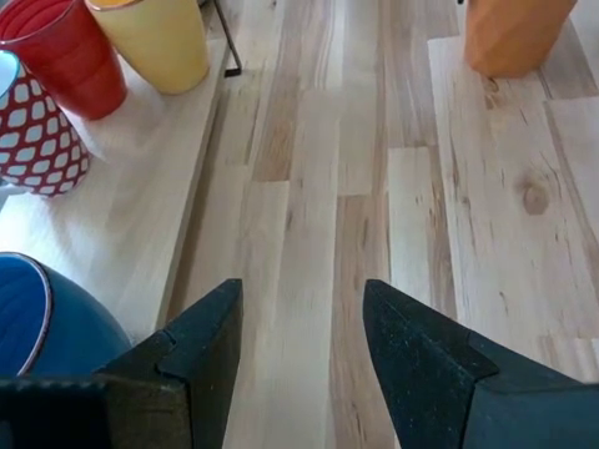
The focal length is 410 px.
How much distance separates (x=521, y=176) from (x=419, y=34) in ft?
0.669

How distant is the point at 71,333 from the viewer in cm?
19.2

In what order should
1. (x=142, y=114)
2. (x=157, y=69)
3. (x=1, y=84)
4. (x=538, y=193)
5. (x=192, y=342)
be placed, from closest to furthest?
(x=192, y=342) < (x=1, y=84) < (x=538, y=193) < (x=157, y=69) < (x=142, y=114)

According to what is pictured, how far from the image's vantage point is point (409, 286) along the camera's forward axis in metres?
0.306

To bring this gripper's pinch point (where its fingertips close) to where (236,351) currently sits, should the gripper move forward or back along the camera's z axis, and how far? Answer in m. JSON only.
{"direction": "back", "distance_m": 0.018}

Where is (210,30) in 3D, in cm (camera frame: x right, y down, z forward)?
(-10.5, -22.8, 46.9)

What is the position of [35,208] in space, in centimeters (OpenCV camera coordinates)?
(-24.4, -1.4, 35.6)

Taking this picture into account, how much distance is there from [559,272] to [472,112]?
0.529ft

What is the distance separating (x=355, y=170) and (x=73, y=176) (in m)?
0.256

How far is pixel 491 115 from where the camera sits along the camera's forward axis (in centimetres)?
37.2

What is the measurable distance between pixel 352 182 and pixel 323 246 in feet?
0.219

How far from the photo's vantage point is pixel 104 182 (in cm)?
35.7

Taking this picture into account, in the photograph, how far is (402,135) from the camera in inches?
14.94

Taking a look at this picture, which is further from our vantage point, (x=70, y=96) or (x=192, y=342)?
(x=70, y=96)

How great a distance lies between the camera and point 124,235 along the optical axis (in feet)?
1.059

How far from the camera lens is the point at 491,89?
0.387m

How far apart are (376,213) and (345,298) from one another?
78 millimetres

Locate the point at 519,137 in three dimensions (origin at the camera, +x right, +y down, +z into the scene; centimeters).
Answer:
(18.6, -7.3, 35.5)

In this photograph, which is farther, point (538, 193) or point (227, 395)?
point (538, 193)

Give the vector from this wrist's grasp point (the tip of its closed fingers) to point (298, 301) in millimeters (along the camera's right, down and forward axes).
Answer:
(-3, 40, 206)

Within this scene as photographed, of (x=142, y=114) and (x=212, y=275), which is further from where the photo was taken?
(x=142, y=114)

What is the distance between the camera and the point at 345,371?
284 mm

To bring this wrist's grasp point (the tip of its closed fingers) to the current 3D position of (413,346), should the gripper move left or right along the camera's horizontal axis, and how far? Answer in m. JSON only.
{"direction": "right", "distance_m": 0.019}

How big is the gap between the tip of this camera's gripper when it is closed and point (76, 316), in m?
0.149

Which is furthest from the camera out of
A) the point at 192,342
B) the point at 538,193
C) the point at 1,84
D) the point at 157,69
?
the point at 157,69

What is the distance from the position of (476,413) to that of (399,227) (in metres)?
0.277

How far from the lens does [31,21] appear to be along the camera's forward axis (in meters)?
0.347
